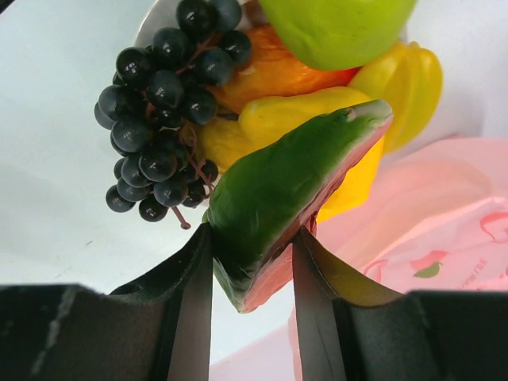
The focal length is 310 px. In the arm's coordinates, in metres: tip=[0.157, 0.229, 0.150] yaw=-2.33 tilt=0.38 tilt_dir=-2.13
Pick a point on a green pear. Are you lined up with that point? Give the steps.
Green pear: at (332, 35)
Going straight down, the gripper lands at: (255, 227)
Gap right in the picture ≈ 0.051 m
Gap up in the picture ≈ 0.069 m
Picture right, in the arm's axes = (cos(yaw), sin(yaw)) = (cos(-2.33), sin(-2.33)) = (-0.688, -0.725)
Picture up, in the arm's axes = (-sin(yaw), cos(yaw)) = (0.725, -0.688)
Move = gap right × picture right + gap up × picture up = 0.051 × (-0.688, -0.725) + 0.069 × (0.725, -0.688) = (0.015, -0.084) m
Goal = tip + move = (0.157, 0.229) + (0.015, -0.084) = (0.172, 0.145) m
Length of the move = √(0.015² + (-0.084)²) = 0.085 m
Lined up (within 0.02 m)? 0.085 ≥ 0.02, so no
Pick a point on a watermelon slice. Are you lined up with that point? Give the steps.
Watermelon slice: at (272, 194)
Going straight down, the gripper lands at: (255, 227)
Gap right in the picture ≈ 0.000 m
Gap up in the picture ≈ 0.042 m
Picture right, in the arm's axes = (cos(yaw), sin(yaw)) = (cos(-2.33), sin(-2.33)) = (-0.688, -0.725)
Picture up, in the arm's axes = (-sin(yaw), cos(yaw)) = (0.725, -0.688)
Move = gap right × picture right + gap up × picture up = 0.000 × (-0.688, -0.725) + 0.042 × (0.725, -0.688) = (0.030, -0.029) m
Goal = tip + move = (0.157, 0.229) + (0.030, -0.029) = (0.187, 0.200) m
Length of the move = √(0.030² + (-0.029)²) = 0.042 m
Lined up (within 0.02 m)? 0.042 ≥ 0.02, so no
